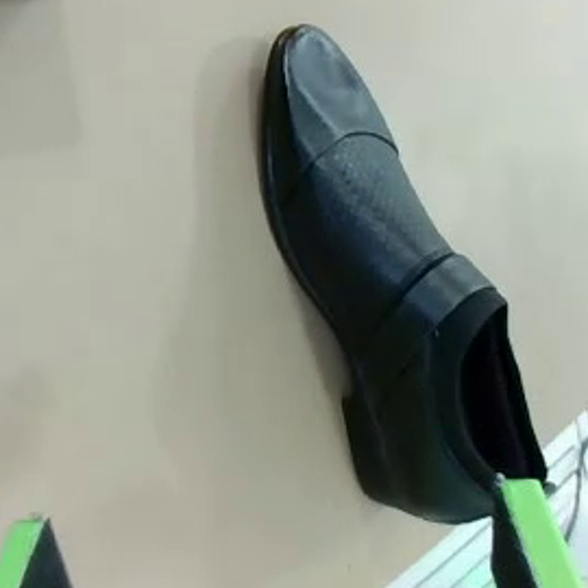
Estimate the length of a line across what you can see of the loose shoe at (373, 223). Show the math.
Actual size ≈ 26.6 cm
Opposite edges: (306, 27), (476, 519)
Size in the image = sqrt((476 - 306)^2 + (519 - 27)^2) = 521 px
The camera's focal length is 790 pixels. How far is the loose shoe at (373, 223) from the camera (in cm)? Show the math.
Distance = focal length * actual size / size in the image = 790 * 26.6 / 521 = 40.3 cm
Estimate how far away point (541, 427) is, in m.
0.563
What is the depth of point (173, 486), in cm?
36.1
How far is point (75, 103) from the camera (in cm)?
33.5
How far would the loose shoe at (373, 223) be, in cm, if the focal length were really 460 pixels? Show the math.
Distance = focal length * actual size / size in the image = 460 * 26.6 / 521 = 23.5 cm
